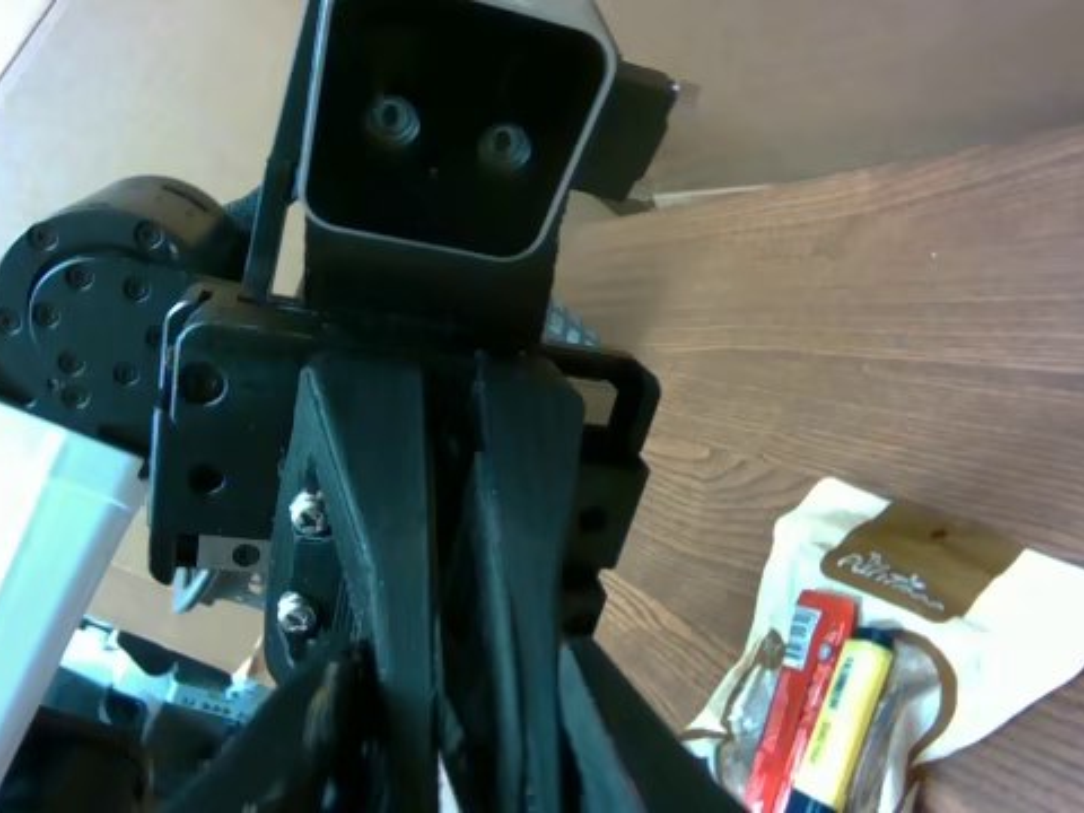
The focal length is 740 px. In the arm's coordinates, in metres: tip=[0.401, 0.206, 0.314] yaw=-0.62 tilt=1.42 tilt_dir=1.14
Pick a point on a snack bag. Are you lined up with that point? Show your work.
Snack bag: pixel (999, 617)
Going straight down, the gripper lands at: (466, 672)
Gap right in the image ~ -0.005 m, after correcting for the viewing angle (in raw pixels, the point is right of the landing spot)
Gap up in the image ~ 0.145 m
Image right, in the arm's axes = (cos(yaw), sin(yaw)) = (cos(-0.62), sin(-0.62)) = (0.814, -0.581)
Image up, in the arm's axes = (-sin(yaw), cos(yaw)) = (0.581, 0.814)
Move = gap right * image right + gap up * image up = -0.005 * (0.814, -0.581) + 0.145 * (0.581, 0.814) = (0.080, 0.121) m
New position = tip + move = (0.401, 0.206) + (0.080, 0.121) = (0.481, 0.327) m
Distance to move = sqrt(0.080**2 + 0.121**2) = 0.145 m
Lined up (within 0.02 m)? 0.145 >= 0.02, so no
